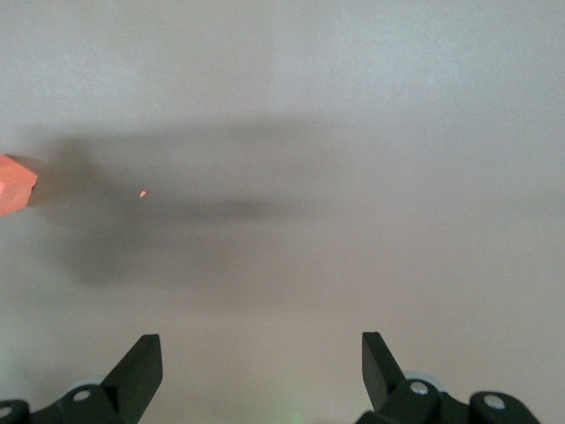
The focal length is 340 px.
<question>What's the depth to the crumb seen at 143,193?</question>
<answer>52.4 centimeters.</answer>
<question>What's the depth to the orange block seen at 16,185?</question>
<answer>50.5 centimeters.</answer>
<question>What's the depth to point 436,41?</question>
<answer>40.9 centimeters.</answer>
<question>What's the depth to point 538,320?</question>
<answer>51.6 centimeters.</answer>
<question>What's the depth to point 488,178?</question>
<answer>45.6 centimeters.</answer>
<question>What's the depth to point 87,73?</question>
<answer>47.4 centimeters.</answer>
